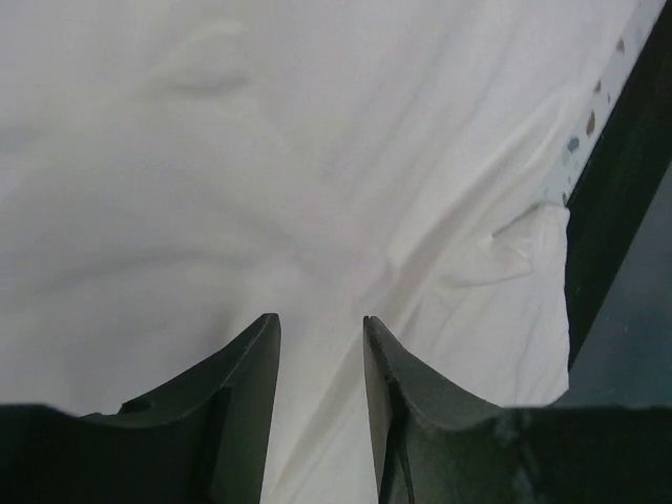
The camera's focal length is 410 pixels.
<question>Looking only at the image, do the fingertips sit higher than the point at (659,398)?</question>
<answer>yes</answer>
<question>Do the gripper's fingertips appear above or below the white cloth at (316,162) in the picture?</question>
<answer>below</answer>
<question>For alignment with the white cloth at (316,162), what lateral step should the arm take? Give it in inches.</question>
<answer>left 0.2 in</answer>
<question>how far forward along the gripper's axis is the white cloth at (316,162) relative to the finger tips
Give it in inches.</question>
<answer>roughly 3.8 in</answer>
